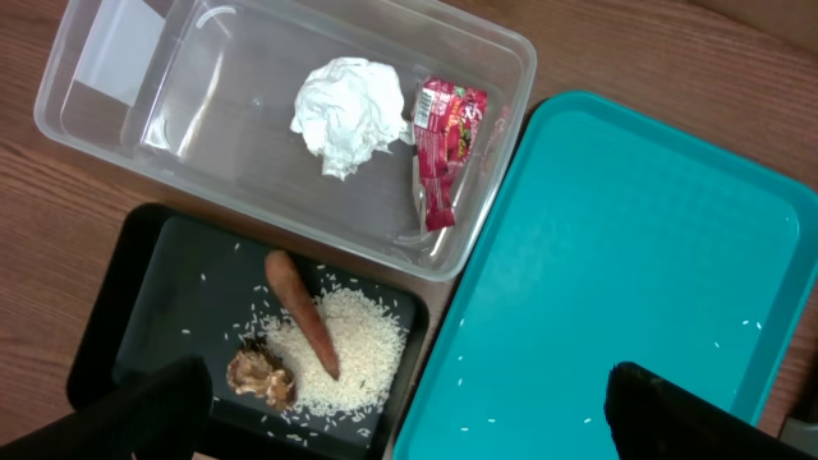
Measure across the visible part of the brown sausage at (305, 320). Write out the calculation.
Real size ≈ 12.5 cm
Edge pixels: (271, 254), (335, 378)
Size in the image = sqrt((335 - 271)^2 + (378 - 254)^2) = 140 px
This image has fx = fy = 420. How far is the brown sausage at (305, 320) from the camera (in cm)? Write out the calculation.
Distance from the camera = focal length * real size / size in the image = 420 * 12.5 / 140 = 37.5 cm
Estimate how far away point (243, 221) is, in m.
0.388
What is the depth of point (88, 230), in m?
0.382
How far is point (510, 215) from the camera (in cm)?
39.5
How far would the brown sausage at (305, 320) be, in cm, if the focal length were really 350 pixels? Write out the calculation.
Distance from the camera = focal length * real size / size in the image = 350 * 12.5 / 140 = 31.2 cm
